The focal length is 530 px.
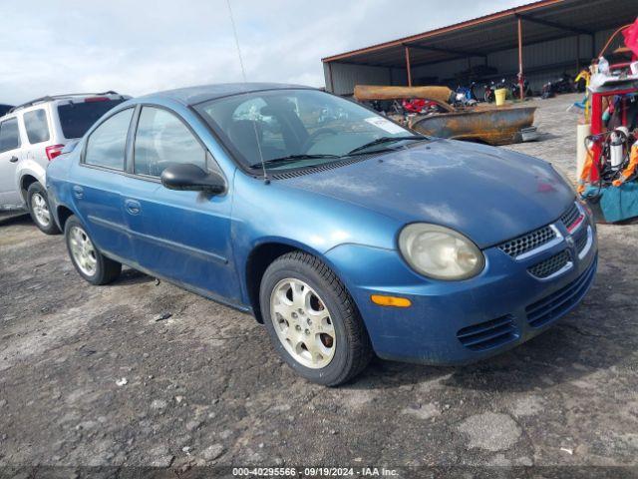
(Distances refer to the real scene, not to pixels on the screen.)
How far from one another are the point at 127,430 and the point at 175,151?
5.27 ft

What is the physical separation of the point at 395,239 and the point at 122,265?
346 centimetres

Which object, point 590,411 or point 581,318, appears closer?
point 590,411

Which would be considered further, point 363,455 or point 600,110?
point 600,110

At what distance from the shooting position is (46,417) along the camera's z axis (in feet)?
8.85

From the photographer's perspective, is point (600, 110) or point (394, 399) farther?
point (600, 110)

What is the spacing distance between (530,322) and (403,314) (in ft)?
1.88

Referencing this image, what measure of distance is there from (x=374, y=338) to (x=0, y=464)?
178 cm

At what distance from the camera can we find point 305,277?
2412 mm

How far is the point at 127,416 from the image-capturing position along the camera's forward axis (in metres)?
2.60

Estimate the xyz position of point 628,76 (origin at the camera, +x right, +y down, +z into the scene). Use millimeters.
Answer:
(2637, -1389, 4477)

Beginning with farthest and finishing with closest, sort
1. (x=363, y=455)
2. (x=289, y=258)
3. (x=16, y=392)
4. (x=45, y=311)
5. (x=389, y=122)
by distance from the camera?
(x=45, y=311) → (x=389, y=122) → (x=16, y=392) → (x=289, y=258) → (x=363, y=455)

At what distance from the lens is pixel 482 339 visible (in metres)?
2.20

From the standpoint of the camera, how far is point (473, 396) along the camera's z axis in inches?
93.4

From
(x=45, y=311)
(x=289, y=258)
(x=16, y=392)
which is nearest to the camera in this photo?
(x=289, y=258)

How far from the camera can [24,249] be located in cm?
671

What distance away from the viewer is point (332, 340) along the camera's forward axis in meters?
2.54

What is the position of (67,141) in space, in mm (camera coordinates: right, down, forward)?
(-3207, -1251, 6695)

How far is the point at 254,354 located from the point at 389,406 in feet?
3.10

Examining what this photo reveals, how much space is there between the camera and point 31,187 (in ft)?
23.8

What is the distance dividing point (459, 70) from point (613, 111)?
32.7 meters

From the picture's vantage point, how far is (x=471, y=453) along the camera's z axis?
2.02m

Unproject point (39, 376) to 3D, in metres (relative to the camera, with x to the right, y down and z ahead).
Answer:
(-1.68, 0.82, 3.15)
